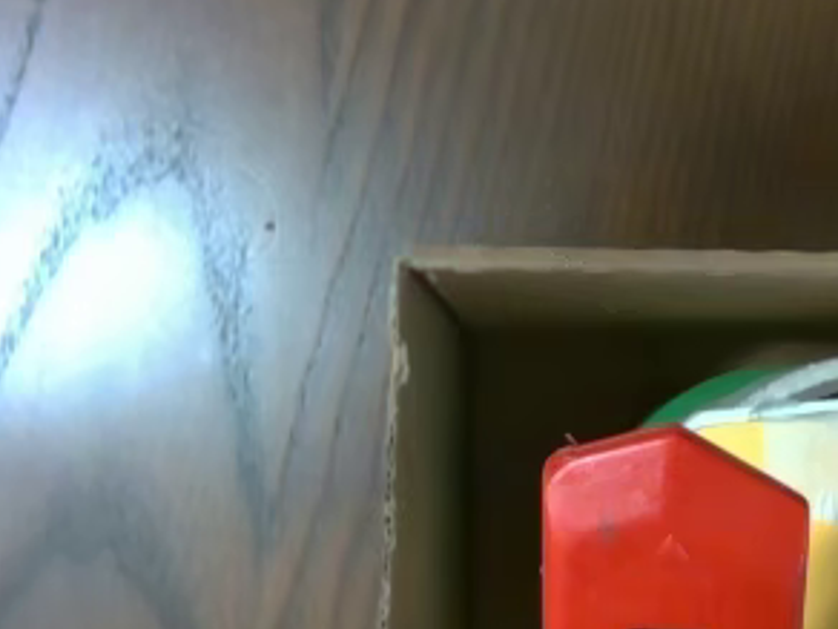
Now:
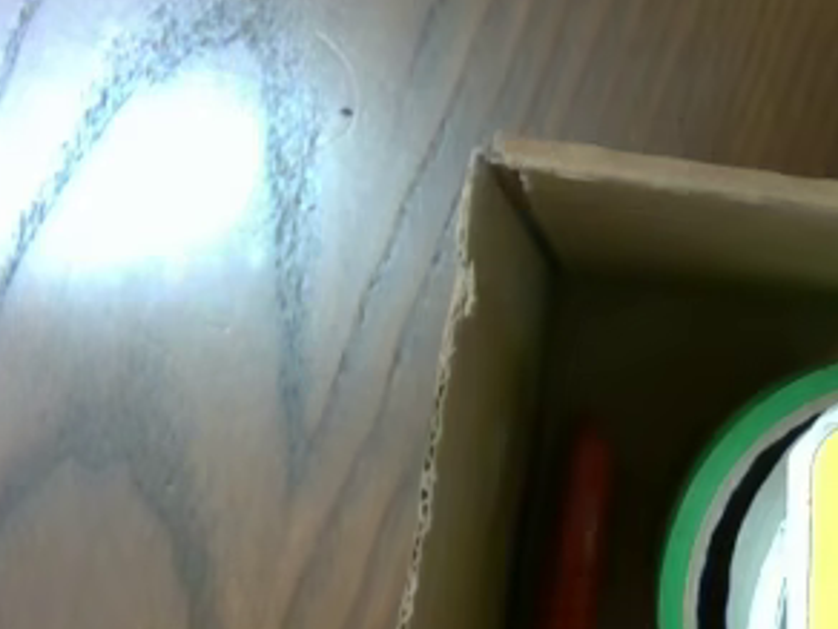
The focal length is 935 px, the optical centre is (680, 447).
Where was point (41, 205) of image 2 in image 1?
[10, 336]
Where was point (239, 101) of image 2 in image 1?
[175, 228]
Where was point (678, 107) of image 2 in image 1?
[551, 189]
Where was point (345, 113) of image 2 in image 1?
[269, 227]
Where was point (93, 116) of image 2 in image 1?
[48, 255]
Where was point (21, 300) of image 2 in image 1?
[1, 420]
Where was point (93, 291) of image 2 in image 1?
[64, 405]
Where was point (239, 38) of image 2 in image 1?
[169, 175]
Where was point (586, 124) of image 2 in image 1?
[476, 212]
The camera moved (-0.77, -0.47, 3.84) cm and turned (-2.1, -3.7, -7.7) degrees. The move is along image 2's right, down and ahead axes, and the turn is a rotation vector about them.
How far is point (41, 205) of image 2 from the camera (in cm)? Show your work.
In image 1: (10, 336)
Lens distortion: too large to triangulate
Depth ≈ 19.8 cm
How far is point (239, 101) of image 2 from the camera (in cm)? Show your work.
In image 1: (175, 228)
Lens distortion: small
Without the rotation = (175, 228) rotated by (2.1, 3.7, 7.7) degrees = (281, 138)
Disparity in x = 281 - 239 = 42 px
Pixels from centre = 281 - 680 = -399 px
Depth = (focal length · move right - pixels from centre · move ahead) / disparity = (935 · (-0.77) - (-399) · 3.84) / 42 = (-719.95 - (-1532.16)) / 42 = 812.21 / 42 = 19.3 cm
